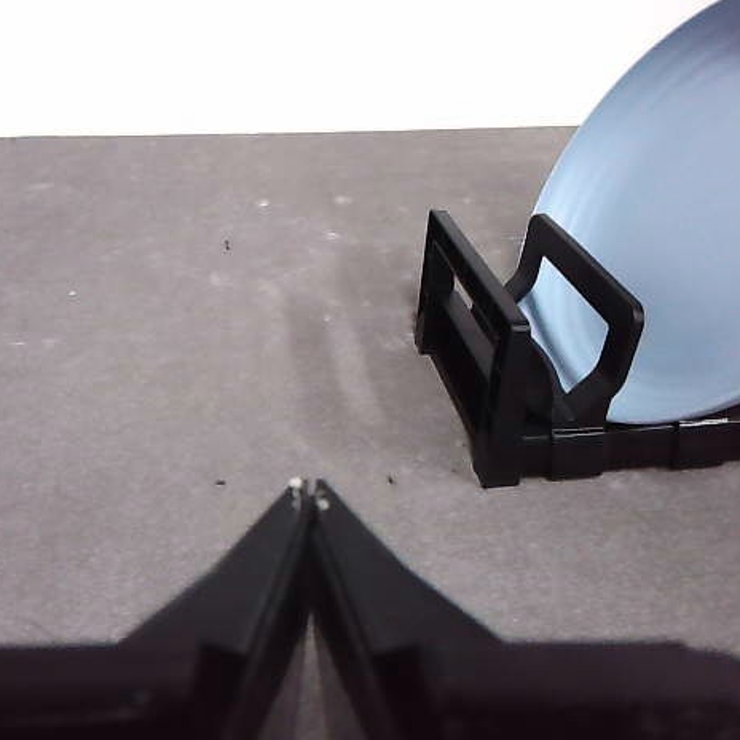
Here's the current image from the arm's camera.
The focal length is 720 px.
- Could you work out how far sideways the hand needs to shift to line up with the plate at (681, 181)? Reply in plain English.
- The left/right gap between the gripper fingers and the plate measures 176 mm right.
- How far does the hand have to reach forward to get level with the plate? Reply in plain English.
- Counting only the direction the gripper points, the plate is ahead of the jaw tips by 237 mm.
